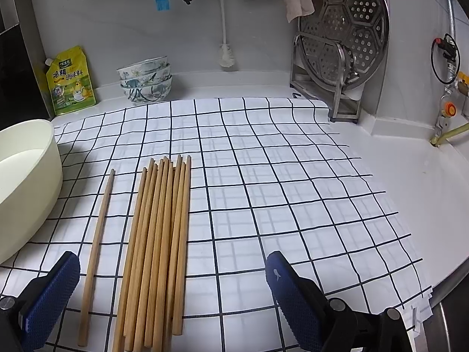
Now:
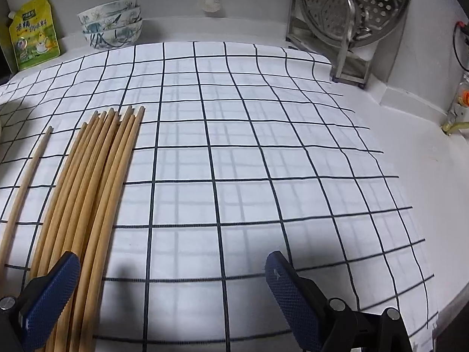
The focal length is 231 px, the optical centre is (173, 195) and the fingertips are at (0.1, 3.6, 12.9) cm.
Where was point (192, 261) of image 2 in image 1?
[245, 259]
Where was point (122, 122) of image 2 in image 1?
[177, 168]
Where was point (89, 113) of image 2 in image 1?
[145, 159]
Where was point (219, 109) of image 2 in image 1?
[247, 156]
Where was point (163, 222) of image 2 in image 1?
[221, 236]
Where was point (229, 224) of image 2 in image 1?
[266, 235]
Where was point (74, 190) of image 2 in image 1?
[153, 218]
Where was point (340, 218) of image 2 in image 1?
[340, 226]
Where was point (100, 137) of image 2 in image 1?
[163, 179]
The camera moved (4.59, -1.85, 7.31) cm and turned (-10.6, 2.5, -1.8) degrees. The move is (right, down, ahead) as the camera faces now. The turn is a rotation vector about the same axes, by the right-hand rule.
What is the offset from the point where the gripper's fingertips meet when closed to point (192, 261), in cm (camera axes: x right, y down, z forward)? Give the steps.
Same point in image 1: (245, 259)
Lens distortion: too large to triangulate
Depth by eye: about 14.3 cm
Right of the camera = (x - centre x) * depth / focal length = (192 - 173) * 14.3 / 231 = 1.2 cm
Down from the camera = (y - centre y) * depth / focal length = (261 - 195) * 14.3 / 231 = 4.1 cm
From the fingertips = (right, down, depth) - fingertips = (1.2, 4.1, 14.3) - (0.1, 3.6, 12.9) = (1.1, 0.5, 1.4) cm
If I closed now, would that point be between the fingertips? maybe
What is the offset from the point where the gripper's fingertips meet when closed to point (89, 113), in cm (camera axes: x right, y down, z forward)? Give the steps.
Same point in image 1: (145, 159)
Lens distortion: too large to triangulate
Depth by eye: about 25.0 cm
Right of the camera: about -10.0 cm
Down from the camera: about -9.8 cm
From the fingertips = (right, down, depth) - fingertips = (-10.0, -9.8, 25.0) - (0.1, 3.6, 12.9) = (-10.1, -13.4, 12.1) cm
If I closed now, would that point be between the fingertips? no
